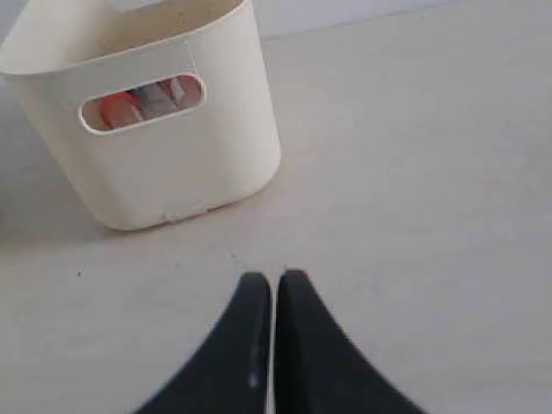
- i need the depth for the spot at [418, 135]
Tell me briefly.
- 445 mm or so.
- closest to cam between the spot at [439, 113] and the spot at [492, 247]? Answer in a sentence.
- That's the spot at [492, 247].
- In this picture, how far from the camera is the spot at [508, 202]? Tell me briefly.
- Looks like 367 mm.
- What distance separates the spot at [531, 318] from the camera? Tell me briefly.
- Approximately 302 mm.
- The spot at [465, 69] closer than 1000 mm to the lens? Yes or no?
- Yes
- Measure the straight-line distance from the spot at [492, 247] to the spot at [508, 202]. Tell me briefly.
- About 41 mm, straight-line.
